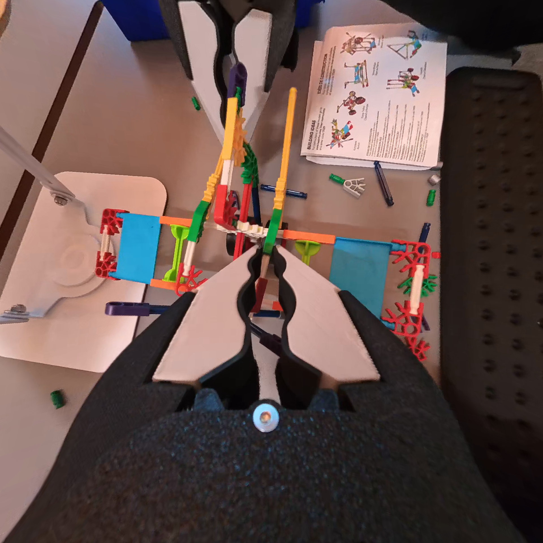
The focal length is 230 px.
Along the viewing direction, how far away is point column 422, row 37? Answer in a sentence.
It's 27.2 cm away.
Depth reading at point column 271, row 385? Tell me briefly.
Estimated at 22.2 cm.
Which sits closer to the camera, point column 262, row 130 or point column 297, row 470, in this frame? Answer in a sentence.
That's point column 297, row 470.
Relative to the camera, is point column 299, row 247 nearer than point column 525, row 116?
yes
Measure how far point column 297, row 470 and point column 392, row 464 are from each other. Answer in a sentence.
I get 1.9 cm.
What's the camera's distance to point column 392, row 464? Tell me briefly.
About 4.4 cm from the camera.
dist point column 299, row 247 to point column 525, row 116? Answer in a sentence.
It's about 29.4 cm.
